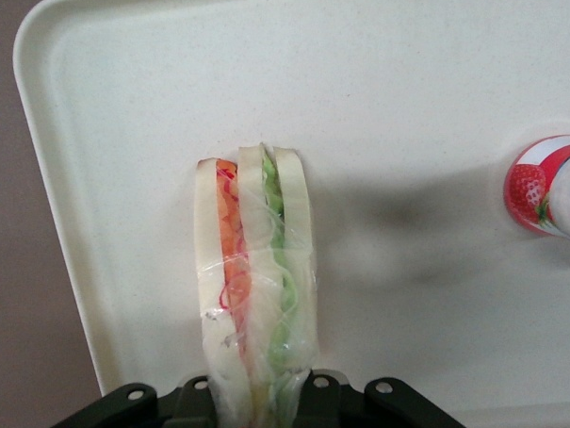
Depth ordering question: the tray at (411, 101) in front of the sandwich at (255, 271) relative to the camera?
No.
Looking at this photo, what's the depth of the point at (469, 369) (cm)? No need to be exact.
About 20 cm.
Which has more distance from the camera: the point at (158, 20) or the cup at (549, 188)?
The point at (158, 20) is further away.
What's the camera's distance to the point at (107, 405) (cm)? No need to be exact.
10 cm.
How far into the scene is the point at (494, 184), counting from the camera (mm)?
180 mm or so.
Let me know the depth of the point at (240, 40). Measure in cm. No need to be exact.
Depth: 17 cm.
